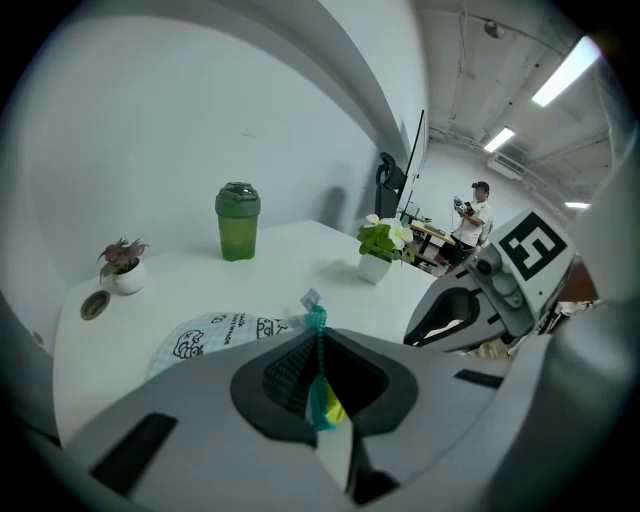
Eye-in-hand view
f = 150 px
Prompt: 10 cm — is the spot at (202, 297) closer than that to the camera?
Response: No.

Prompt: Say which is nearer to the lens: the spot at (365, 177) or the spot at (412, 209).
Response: The spot at (365, 177) sits closer.

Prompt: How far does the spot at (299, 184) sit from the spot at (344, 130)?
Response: 42.4 cm or so.

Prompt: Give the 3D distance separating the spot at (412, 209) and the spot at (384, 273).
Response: Approximately 314.2 cm.

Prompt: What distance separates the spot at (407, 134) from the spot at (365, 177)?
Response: Looks like 72.3 cm.

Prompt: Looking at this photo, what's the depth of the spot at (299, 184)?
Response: Maybe 62.6 cm.

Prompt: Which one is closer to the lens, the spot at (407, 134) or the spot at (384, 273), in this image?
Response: Should be the spot at (384, 273).

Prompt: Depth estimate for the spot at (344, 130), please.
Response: I'd say 67.5 cm.

